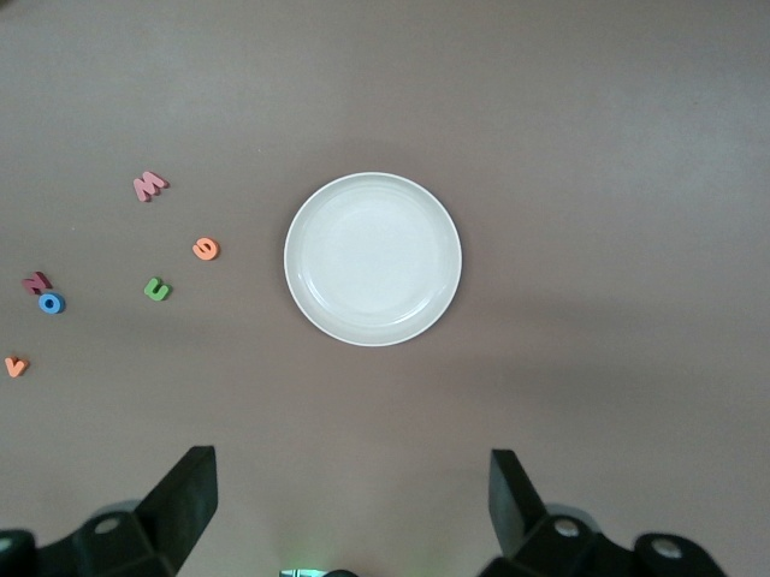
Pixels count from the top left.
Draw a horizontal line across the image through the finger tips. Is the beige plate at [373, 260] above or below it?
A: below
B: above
B
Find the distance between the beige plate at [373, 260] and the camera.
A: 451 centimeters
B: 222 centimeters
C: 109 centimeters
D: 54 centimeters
D
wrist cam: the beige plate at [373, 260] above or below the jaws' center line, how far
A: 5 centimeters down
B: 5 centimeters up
B
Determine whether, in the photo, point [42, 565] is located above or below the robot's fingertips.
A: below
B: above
A
